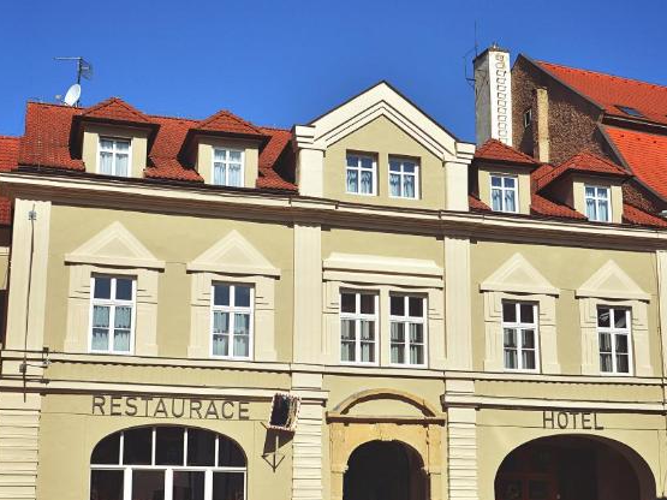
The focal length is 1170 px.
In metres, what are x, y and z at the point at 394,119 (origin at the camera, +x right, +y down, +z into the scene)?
(1.67, -3.53, 31.79)

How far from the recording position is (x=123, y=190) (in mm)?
28826

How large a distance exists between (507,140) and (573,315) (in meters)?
11.0

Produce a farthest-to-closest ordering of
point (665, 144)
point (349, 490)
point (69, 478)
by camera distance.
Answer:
point (665, 144)
point (349, 490)
point (69, 478)

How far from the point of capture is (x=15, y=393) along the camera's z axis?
27.2m

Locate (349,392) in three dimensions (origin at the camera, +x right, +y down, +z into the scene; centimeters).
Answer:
(40, 361, 2947)

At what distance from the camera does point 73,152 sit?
30.3 meters

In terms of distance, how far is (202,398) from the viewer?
28294 mm

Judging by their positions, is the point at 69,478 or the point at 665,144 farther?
the point at 665,144

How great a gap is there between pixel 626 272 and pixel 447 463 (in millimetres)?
7843

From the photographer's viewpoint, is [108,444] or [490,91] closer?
[108,444]

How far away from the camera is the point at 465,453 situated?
98.7ft

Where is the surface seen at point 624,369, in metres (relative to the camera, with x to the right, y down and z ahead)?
(8.11, 3.33, 32.17)

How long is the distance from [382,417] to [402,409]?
0.57 meters

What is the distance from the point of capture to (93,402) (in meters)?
27.6

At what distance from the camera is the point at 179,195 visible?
29.2m

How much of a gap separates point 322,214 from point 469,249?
418 centimetres

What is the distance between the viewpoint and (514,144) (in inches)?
1641

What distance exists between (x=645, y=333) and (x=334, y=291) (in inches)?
361

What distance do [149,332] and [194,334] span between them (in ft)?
3.56

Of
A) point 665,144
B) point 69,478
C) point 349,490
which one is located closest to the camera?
point 69,478

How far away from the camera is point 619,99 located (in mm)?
41275
